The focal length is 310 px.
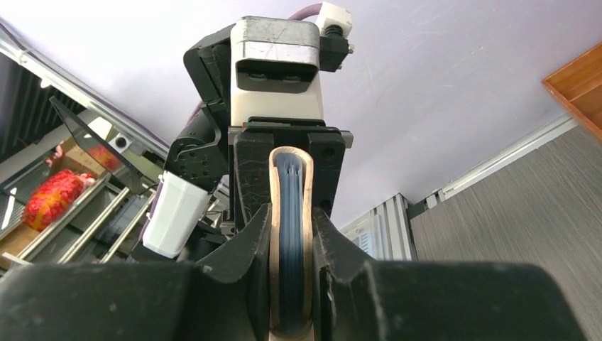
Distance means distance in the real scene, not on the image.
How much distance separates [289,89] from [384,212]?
60.5cm

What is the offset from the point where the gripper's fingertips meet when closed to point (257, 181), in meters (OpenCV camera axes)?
(-0.020, -0.014, 0.027)

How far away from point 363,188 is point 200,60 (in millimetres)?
569

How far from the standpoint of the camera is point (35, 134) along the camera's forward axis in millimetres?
3633

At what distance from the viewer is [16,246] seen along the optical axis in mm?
2951

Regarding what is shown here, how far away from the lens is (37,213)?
3036mm

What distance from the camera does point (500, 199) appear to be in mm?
508

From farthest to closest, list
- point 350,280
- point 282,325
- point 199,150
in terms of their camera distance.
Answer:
point 199,150 > point 282,325 > point 350,280

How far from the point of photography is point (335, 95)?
60.7 cm

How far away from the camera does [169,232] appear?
1.274 feet

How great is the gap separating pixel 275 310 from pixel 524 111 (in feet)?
2.165

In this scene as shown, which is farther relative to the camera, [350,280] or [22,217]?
[22,217]

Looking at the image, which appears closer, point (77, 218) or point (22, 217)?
point (22, 217)

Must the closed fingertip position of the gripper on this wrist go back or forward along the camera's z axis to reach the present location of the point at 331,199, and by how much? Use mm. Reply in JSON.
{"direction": "forward", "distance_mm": 42}

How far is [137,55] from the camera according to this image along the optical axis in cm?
60.7

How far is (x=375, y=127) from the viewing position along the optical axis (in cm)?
63.9

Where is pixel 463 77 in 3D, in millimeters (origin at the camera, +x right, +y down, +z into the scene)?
(301, -175, 551)

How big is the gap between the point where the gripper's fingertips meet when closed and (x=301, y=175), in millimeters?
32

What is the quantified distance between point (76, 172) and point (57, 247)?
0.879 meters

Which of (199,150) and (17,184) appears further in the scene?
(17,184)

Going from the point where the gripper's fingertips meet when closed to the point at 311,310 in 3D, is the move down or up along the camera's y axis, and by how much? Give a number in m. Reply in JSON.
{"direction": "down", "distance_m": 0.028}

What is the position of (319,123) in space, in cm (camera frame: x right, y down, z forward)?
(1.4, -3.2, 19.5)

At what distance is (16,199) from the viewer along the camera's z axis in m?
3.362

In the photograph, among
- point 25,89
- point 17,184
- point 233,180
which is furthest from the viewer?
point 17,184

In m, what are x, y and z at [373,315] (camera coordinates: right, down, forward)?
(0.008, 0.015, 0.033)

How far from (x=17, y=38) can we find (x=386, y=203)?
86.9 cm

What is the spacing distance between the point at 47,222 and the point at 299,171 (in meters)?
3.940
